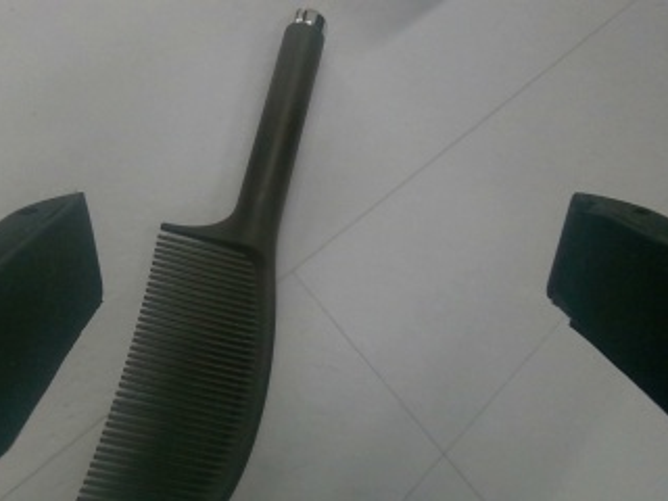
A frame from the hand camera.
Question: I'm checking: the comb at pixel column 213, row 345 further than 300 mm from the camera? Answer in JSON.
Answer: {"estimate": false}

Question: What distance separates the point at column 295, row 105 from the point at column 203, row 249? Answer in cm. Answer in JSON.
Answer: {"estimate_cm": 7.5}

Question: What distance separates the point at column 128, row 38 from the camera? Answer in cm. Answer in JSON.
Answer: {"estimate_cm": 19.7}

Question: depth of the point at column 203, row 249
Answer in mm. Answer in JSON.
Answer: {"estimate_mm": 172}

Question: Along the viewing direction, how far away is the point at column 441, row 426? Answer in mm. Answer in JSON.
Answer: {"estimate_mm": 182}

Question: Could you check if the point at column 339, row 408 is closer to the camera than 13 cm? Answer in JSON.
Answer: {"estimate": false}

